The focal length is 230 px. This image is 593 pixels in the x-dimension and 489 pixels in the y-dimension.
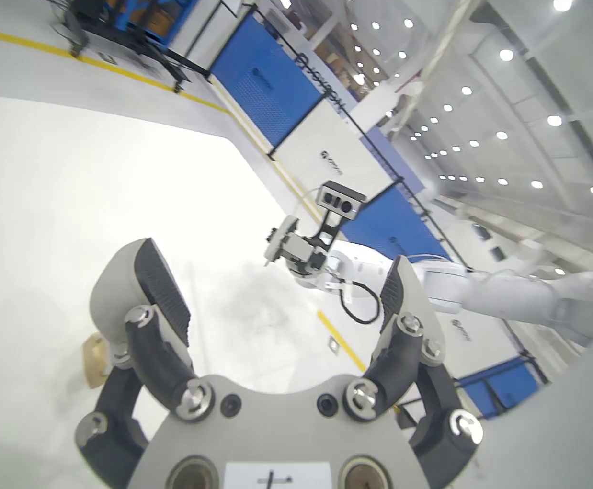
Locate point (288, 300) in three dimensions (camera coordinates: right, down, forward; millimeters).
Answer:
(-19, 129, 531)

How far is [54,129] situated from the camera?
0.293 m

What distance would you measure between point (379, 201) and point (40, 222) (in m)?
3.182

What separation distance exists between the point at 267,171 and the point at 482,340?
3.822 metres

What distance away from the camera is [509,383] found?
2.940 m

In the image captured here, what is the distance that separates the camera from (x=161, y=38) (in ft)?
7.790

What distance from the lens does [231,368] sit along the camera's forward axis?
1.059 feet

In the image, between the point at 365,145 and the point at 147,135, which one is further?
the point at 365,145

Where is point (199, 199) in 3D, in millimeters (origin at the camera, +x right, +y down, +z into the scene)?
(-206, -96, 478)

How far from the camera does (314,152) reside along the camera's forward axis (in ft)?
10.404

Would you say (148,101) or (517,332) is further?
(517,332)

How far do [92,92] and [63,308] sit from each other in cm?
190.8

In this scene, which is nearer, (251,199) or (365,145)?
(251,199)

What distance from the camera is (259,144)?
3.396 meters

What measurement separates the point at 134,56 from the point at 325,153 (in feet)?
7.561

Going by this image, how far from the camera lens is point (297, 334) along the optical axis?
0.486 meters

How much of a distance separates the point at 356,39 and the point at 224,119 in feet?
16.880

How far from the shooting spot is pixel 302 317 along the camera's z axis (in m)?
0.537

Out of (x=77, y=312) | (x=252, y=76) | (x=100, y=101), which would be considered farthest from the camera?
(x=252, y=76)

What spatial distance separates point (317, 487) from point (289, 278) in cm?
54.2

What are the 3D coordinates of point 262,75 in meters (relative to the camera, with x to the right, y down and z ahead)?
(-0.457, -2.299, 3.045)

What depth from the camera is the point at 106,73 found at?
5.076ft

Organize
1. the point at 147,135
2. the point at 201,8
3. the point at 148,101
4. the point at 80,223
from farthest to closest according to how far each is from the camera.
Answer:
the point at 201,8, the point at 148,101, the point at 147,135, the point at 80,223
